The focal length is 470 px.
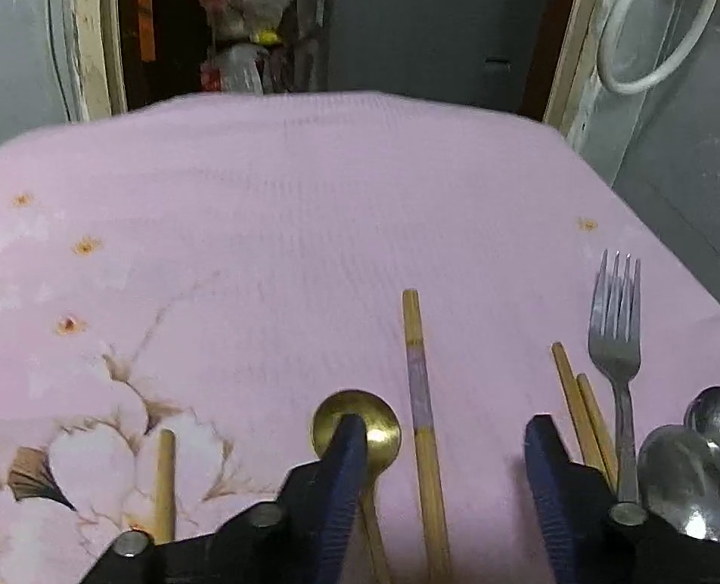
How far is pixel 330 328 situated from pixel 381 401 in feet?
0.135

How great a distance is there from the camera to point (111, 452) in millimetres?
136

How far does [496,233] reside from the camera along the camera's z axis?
9.04 inches

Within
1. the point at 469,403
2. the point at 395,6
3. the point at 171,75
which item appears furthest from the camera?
the point at 171,75

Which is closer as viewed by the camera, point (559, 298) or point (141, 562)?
point (141, 562)

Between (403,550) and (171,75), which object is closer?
(403,550)

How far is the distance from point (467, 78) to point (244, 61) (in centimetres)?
78.5

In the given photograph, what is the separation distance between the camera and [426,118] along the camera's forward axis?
0.311m

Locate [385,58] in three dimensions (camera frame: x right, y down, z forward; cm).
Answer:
(3.6, -48.8, 88.9)

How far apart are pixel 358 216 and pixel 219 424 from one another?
0.125 m

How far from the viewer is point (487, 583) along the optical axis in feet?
0.364

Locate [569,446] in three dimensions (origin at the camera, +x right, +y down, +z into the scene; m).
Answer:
(0.071, 0.054, 0.144)

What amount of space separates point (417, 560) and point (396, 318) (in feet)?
0.311

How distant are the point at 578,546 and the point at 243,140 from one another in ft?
0.877

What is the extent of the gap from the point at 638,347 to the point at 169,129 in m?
0.297

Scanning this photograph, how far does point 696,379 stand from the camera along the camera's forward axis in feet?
0.535

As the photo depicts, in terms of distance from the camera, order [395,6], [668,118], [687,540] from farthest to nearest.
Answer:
[395,6]
[668,118]
[687,540]

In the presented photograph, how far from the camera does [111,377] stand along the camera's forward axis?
157mm

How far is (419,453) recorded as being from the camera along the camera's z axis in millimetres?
143

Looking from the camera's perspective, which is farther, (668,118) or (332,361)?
(668,118)

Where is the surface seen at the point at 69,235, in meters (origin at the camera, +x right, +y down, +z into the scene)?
(-0.153, -0.030, 0.206)

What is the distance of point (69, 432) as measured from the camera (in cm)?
13.9

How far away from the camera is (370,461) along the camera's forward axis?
0.137 metres
